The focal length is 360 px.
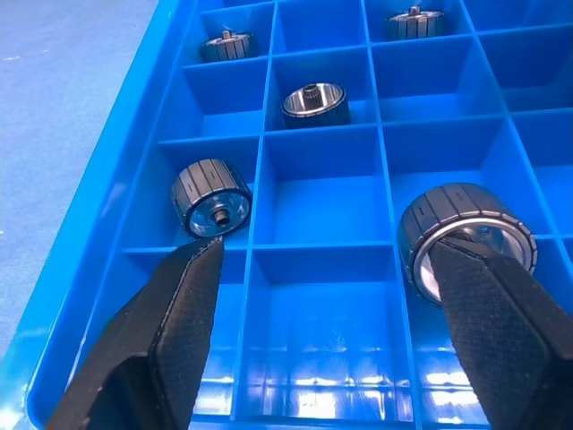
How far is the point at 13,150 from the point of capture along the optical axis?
242mm

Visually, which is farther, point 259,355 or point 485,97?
point 485,97

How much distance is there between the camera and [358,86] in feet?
0.619

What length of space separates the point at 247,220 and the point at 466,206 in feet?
0.297

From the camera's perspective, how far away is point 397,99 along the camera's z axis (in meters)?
0.193

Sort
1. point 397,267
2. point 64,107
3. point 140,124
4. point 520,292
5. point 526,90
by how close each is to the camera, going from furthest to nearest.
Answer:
point 64,107 → point 526,90 → point 140,124 → point 397,267 → point 520,292

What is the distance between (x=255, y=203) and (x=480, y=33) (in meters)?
0.135

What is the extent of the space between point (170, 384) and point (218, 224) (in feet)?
0.308

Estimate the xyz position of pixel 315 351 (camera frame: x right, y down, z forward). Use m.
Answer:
(0.011, 0.051, 0.134)

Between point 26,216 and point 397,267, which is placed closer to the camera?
point 397,267

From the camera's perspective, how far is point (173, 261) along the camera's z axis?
80 mm

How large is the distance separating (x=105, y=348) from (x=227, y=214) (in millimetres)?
97

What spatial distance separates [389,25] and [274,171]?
0.111 m

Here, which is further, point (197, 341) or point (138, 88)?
point (138, 88)

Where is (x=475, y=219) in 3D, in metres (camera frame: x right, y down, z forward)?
(0.057, 0.000, 0.104)

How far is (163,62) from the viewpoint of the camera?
0.561 ft

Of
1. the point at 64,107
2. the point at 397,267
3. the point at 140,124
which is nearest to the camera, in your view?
the point at 397,267

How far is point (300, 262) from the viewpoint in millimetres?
132

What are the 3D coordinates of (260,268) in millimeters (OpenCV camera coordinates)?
(-10, 19, 135)

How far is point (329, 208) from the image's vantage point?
16.5 cm

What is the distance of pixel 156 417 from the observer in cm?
6.3

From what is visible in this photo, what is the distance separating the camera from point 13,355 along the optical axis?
0.097m

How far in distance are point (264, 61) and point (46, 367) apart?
0.521 ft
